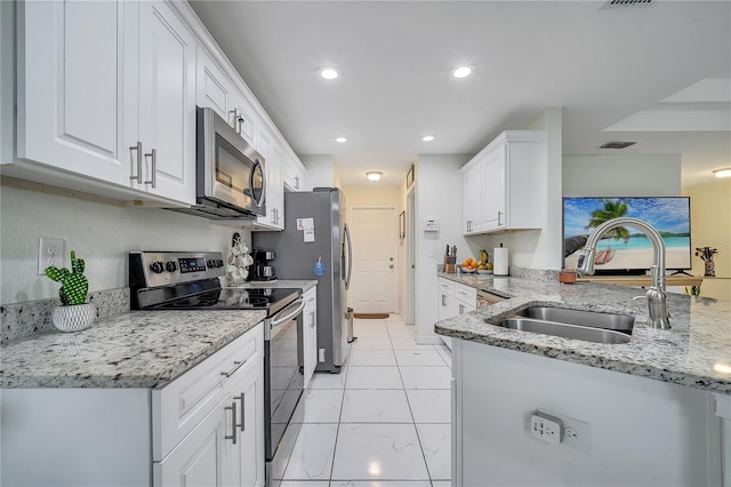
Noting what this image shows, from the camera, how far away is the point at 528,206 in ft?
9.41

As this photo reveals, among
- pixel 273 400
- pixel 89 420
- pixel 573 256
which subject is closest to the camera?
pixel 89 420

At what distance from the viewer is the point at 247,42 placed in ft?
6.05

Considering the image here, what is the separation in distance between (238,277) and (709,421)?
7.81 feet

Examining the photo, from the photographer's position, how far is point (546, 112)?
2732 mm

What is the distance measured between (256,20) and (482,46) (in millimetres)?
1354

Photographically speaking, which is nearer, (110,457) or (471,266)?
(110,457)

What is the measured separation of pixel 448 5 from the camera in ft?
5.11

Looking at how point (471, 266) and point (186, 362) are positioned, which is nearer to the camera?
point (186, 362)

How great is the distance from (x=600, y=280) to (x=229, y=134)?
13.7ft

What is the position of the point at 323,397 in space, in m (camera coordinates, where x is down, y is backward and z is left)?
(1.23, -2.40, 0.33)

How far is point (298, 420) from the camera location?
1.95m

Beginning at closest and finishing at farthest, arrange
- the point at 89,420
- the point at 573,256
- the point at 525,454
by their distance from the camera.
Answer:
the point at 89,420 → the point at 525,454 → the point at 573,256

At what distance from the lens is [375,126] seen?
3.07 metres

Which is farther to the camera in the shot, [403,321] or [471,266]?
[403,321]

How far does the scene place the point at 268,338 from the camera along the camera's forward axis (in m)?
1.43

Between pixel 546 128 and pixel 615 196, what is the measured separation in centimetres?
225

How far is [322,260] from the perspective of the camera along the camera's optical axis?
287 cm

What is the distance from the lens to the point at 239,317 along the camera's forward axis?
1.26m

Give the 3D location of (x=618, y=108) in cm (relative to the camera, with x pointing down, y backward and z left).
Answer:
(-124, -275, -233)

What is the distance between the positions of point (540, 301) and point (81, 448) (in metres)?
1.82

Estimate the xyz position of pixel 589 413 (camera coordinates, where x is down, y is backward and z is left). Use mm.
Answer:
(462, -814, -611)

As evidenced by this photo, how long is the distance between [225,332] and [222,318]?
22 cm
